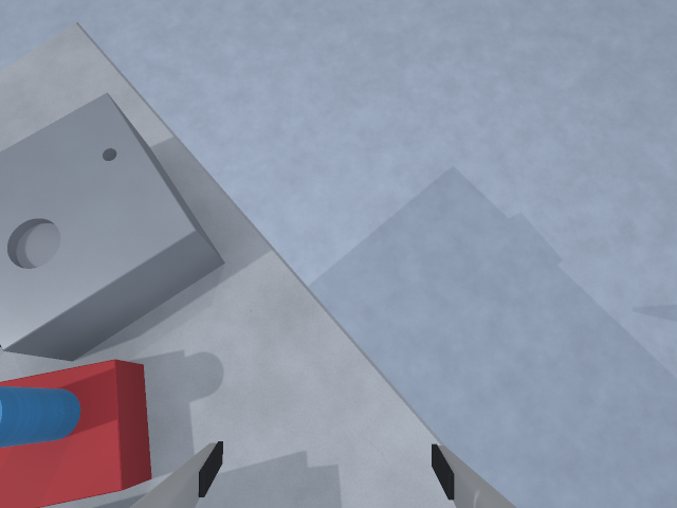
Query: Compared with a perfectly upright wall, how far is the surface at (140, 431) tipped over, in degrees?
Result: 0°
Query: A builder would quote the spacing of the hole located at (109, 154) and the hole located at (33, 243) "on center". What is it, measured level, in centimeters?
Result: 6.0 cm
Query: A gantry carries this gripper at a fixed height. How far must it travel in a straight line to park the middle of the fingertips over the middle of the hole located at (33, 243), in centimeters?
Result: 18.1 cm
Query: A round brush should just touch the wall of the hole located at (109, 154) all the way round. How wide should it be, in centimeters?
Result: 0.8 cm
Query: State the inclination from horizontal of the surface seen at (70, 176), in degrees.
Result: 0°
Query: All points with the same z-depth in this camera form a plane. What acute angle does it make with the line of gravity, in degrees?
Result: 73°
